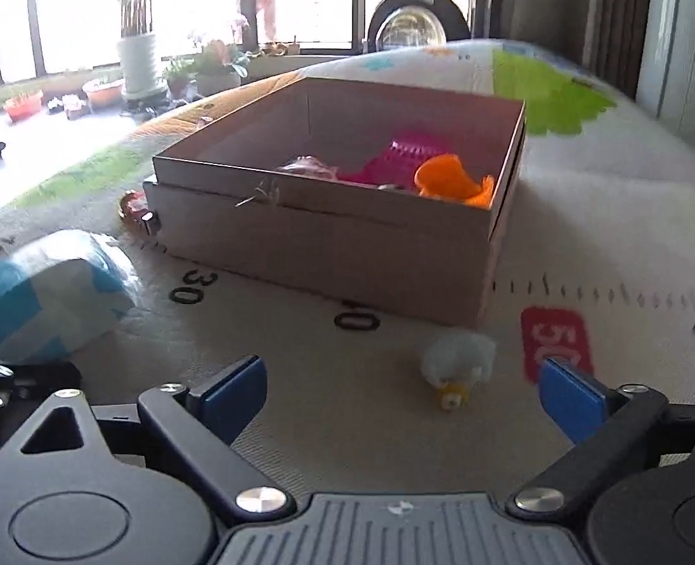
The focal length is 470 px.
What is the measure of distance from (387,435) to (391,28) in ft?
6.256

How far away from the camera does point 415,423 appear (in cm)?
19.2

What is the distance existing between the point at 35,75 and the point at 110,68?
886mm

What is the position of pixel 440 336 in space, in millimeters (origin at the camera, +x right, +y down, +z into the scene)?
(45, 27, 226)

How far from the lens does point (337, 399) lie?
20.5cm

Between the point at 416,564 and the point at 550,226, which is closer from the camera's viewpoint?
the point at 416,564

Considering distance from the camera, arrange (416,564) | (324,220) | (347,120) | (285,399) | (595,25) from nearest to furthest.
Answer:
(416,564) → (285,399) → (324,220) → (347,120) → (595,25)

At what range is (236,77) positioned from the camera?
7.871 ft

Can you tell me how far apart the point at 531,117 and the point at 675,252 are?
24.4cm

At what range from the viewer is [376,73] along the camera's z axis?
1.856 feet

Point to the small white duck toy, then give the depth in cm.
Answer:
[456,360], 20.2 cm

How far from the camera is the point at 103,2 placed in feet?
8.301

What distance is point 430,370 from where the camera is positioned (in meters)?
0.206

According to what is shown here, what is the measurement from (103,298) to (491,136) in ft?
0.988

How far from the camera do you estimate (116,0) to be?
231.4cm

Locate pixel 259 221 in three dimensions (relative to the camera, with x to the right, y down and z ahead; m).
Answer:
(-0.047, -0.031, 0.245)

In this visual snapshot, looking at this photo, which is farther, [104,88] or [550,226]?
[104,88]

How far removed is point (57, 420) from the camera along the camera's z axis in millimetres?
77
